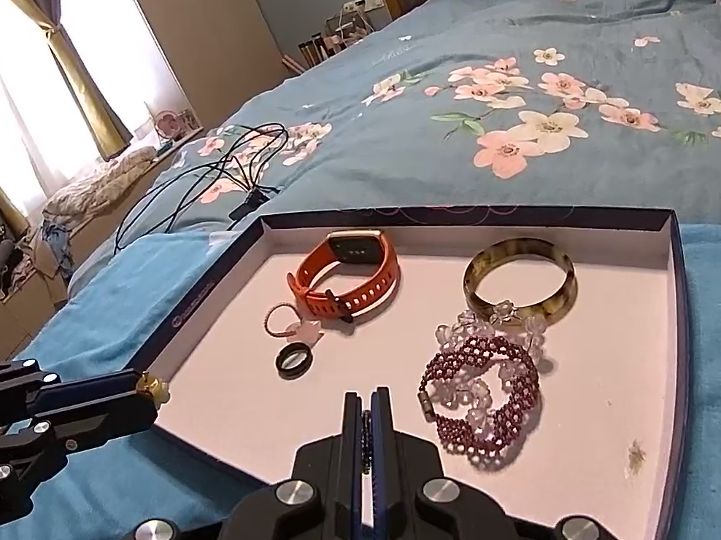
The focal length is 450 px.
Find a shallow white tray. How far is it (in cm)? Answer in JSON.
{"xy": [616, 368], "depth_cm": 17.5}
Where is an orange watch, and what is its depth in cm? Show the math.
Pixel: (365, 246)
Edges: (309, 312), (386, 237)
Apparent size = √((386 − 309)² + (312 − 237)²) = 107 px
True size ≈ 6.6 cm
Depth = focal length × true size ÷ apparent size = 450 × 6.6 ÷ 107 = 27.8 cm
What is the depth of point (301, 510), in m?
0.074
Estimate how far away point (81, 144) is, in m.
2.100
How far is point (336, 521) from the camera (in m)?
0.074
